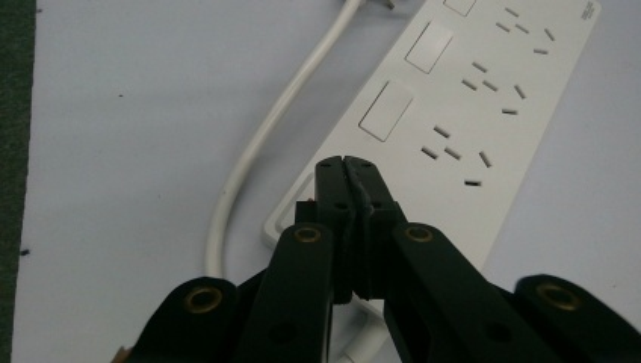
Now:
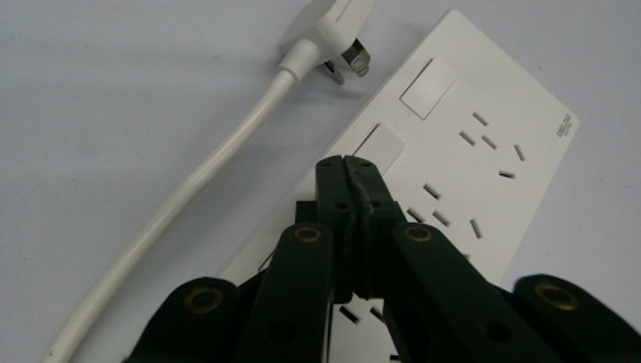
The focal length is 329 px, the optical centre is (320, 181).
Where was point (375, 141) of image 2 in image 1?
[429, 35]
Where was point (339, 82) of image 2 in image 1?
[390, 7]
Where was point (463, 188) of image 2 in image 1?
[504, 64]
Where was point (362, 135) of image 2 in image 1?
[418, 31]
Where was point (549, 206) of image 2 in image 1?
[582, 89]
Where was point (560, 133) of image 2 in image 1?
[584, 17]
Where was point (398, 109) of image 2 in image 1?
[443, 11]
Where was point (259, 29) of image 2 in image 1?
out of view
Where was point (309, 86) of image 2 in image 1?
[367, 13]
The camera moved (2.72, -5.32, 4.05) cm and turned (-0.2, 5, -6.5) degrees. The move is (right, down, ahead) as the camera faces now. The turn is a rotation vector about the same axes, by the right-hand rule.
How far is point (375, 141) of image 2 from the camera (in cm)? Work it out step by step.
In image 1: (429, 35)
Lens distortion: small
Corrected for the turn = (429, 35) rotated by (0.2, -5, 6.5) degrees = (413, 49)
Parallax in y = 49 - 141 = -92 px
Pixels from centre = 49 - 181 = -132 px
Depth = (focal length * move down - pixels from centre * move ahead) / parallax = (329 * (-5.32) - (-132) * 4.05) / (-92) = (-1750.28 - (-534.6)) / (-92) = -1215.68 / (-92) = 13.2 cm
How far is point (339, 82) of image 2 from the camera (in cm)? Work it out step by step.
In image 1: (390, 7)
Lens distortion: small
Corrected for the turn = (390, 7) rotated by (0.2, -5, 6.5) degrees = (380, 16)
Parallax in y = 16 - 82 = -66 px
Pixels from centre = 16 - 181 = -165 px
Depth = (focal length * move down - pixels from centre * move ahead) / parallax = (329 * (-5.32) - (-165) * 4.05) / (-66) = (-1750.28 - (-668.25)) / (-66) = -1082.03 / (-66) = 16.4 cm
